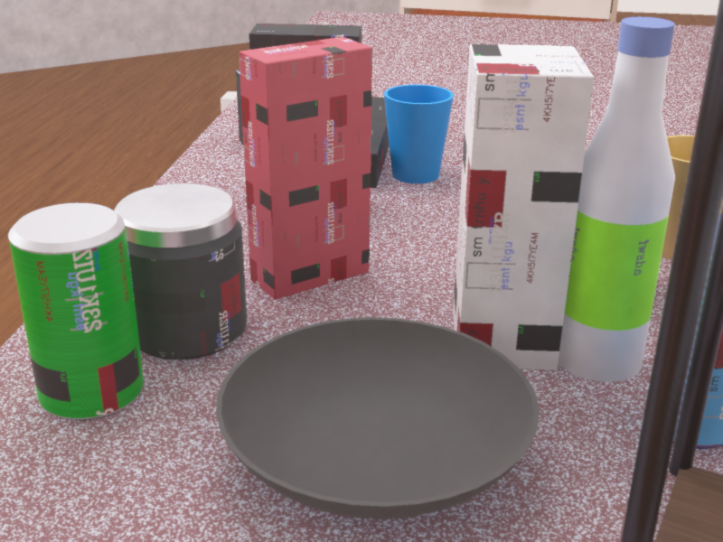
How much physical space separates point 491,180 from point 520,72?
0.221ft

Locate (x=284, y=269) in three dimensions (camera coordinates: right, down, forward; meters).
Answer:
(-0.059, -0.001, 0.703)

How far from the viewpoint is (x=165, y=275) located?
0.596 metres

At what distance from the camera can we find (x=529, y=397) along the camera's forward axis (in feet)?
1.736

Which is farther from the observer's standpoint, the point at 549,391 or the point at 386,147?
the point at 386,147

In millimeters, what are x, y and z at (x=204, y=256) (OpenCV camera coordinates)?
(-102, -9, 598)

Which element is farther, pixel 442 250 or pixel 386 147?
pixel 386 147

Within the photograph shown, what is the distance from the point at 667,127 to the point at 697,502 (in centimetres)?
69.4

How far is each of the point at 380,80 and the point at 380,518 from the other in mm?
901

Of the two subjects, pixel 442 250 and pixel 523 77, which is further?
pixel 442 250

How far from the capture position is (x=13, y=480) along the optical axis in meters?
0.520

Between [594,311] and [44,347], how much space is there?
0.342 meters

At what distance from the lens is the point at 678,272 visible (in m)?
0.311

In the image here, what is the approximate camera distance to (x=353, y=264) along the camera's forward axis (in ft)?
2.429

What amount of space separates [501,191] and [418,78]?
29.63 inches

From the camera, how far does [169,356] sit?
0.624 meters

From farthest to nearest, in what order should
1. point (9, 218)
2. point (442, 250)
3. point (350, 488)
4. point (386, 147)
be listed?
point (9, 218)
point (386, 147)
point (442, 250)
point (350, 488)

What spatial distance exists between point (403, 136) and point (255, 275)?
256 mm

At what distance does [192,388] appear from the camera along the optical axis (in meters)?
0.602

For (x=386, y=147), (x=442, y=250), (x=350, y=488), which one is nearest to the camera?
(x=350, y=488)

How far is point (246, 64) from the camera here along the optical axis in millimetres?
650

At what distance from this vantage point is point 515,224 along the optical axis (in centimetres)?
57.7

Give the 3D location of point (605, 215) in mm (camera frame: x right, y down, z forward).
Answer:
(150, -34, 564)
